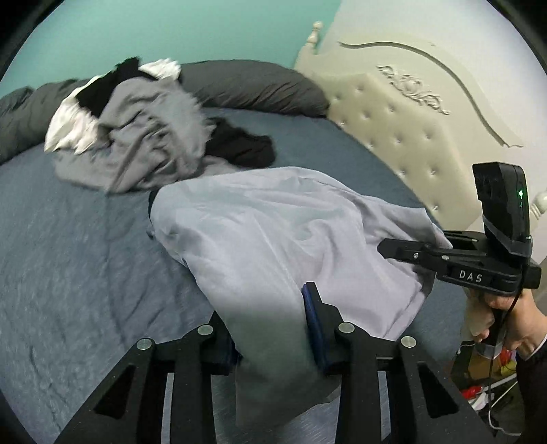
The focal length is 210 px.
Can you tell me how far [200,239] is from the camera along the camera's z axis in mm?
98

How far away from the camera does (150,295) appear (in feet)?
0.870

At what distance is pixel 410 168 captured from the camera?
693mm

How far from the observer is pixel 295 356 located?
2.98 inches

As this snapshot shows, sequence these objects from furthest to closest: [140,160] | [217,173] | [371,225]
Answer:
[217,173], [140,160], [371,225]

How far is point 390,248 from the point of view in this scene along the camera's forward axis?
6.19 inches

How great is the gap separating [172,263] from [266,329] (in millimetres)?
279

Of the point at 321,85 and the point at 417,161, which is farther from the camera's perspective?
the point at 321,85

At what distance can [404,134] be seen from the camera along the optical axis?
0.665 meters

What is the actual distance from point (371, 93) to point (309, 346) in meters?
1.007

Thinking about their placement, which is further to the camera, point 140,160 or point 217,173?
point 217,173

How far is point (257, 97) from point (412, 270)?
83.9 cm

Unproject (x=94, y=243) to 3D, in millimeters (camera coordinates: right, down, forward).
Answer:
(-310, 14, 271)

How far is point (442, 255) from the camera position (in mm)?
123

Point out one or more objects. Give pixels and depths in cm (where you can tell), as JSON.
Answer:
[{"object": "dark pillows", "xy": [252, 85], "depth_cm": 69.0}, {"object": "blue-grey quilted bed", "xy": [68, 259]}, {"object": "blue bed", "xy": [86, 259]}, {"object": "pale lilac garment", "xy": [273, 232]}]

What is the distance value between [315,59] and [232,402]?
4.611ft

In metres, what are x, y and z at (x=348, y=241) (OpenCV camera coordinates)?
(0.049, 0.004, 0.135)

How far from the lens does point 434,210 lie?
0.653 meters
